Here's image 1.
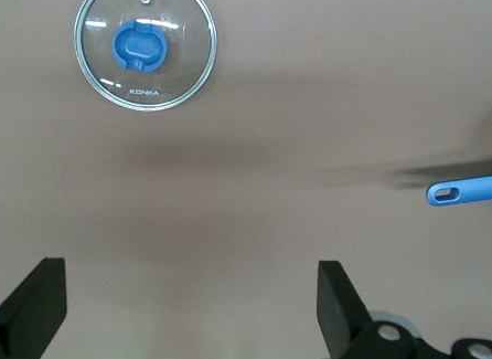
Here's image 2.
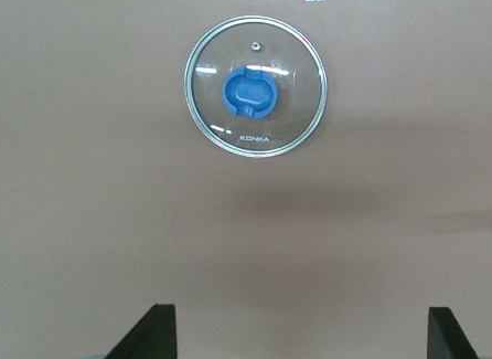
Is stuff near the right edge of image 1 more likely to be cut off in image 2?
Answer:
Yes.
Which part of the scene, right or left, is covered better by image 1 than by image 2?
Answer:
Right.
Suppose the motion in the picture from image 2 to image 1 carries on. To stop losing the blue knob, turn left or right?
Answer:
Left.
